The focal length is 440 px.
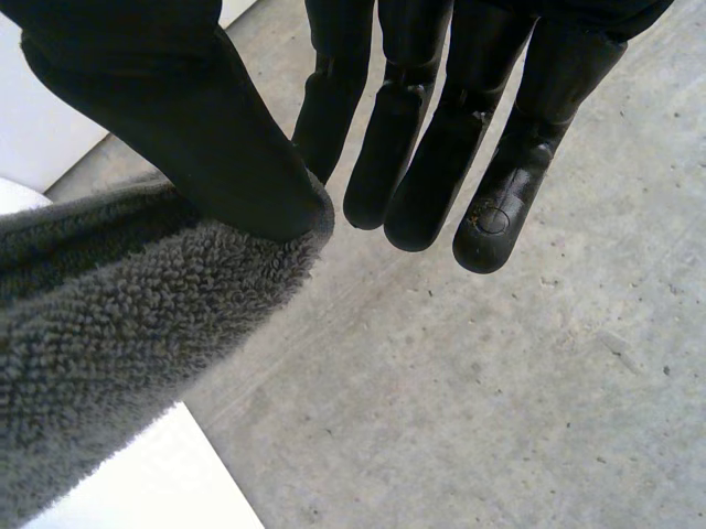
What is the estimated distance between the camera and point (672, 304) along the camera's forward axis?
60.6cm

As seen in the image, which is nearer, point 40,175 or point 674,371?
point 674,371

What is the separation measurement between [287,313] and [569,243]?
1.486 ft

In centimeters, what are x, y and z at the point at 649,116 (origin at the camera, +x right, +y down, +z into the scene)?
(46.1, -22.2, 66.1)

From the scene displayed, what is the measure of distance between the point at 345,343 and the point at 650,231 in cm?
48.2

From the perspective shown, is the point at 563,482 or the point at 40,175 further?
the point at 40,175

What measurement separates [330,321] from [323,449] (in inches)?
7.70

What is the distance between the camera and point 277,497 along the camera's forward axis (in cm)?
66.5

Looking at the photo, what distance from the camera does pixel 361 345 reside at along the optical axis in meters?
0.68

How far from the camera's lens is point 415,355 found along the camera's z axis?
2.179 ft

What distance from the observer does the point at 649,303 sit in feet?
2.01

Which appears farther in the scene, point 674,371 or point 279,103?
point 279,103

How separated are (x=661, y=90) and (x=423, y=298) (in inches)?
19.19

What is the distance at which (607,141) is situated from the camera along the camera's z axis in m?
0.67

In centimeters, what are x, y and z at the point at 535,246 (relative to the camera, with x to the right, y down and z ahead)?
(28.3, -2.2, 65.9)

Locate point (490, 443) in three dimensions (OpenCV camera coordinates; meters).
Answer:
(0.202, 0.262, 0.619)

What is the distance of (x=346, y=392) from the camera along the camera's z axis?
0.67m

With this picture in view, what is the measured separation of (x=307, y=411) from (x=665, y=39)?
813mm

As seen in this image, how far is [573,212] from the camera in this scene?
2.157 feet

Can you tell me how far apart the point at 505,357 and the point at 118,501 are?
528 millimetres

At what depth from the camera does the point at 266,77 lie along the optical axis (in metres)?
0.82
